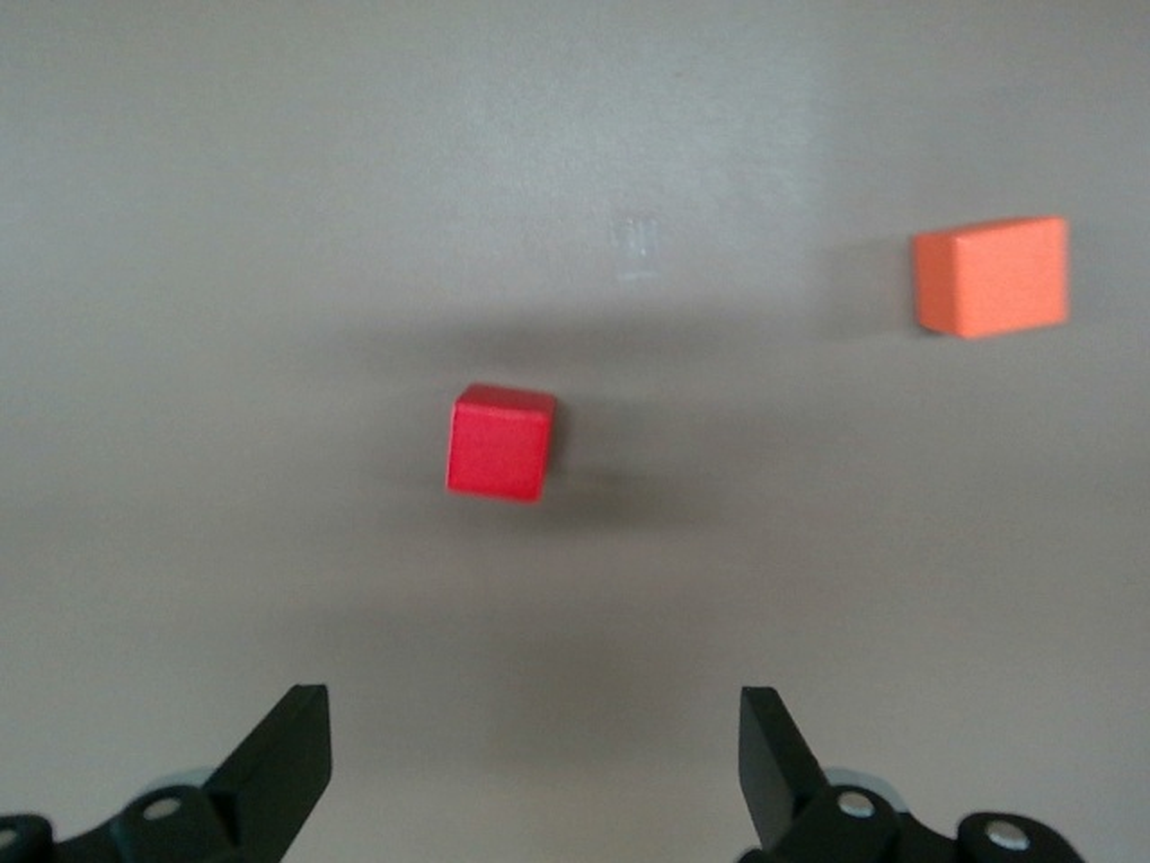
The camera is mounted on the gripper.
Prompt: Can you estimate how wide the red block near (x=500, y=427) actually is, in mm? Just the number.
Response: 50

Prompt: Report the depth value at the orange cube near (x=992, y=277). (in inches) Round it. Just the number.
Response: 13

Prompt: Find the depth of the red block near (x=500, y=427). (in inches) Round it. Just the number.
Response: 14

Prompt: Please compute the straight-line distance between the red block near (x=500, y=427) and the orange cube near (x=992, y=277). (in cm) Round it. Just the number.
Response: 25

